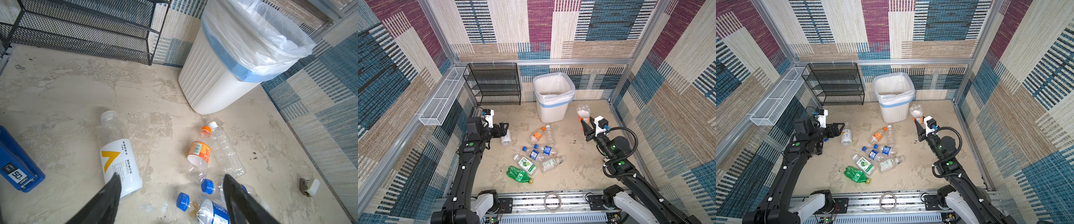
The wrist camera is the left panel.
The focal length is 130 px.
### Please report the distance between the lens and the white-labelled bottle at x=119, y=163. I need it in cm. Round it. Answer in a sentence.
From where the picture was taken, the white-labelled bottle at x=119, y=163 is about 24 cm away.

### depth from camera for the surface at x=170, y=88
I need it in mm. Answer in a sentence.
The surface at x=170, y=88 has a depth from the camera of 487 mm.

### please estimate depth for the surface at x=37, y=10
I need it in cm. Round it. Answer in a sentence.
The camera sees the surface at x=37, y=10 at a depth of 32 cm.

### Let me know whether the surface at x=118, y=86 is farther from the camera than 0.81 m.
No

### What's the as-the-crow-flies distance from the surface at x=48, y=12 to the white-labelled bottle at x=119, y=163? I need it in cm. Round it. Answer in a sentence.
The segment joining the surface at x=48, y=12 and the white-labelled bottle at x=119, y=163 has a length of 42 cm.

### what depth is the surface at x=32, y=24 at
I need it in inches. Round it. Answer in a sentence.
In this image, the depth of the surface at x=32, y=24 is roughly 13 in.

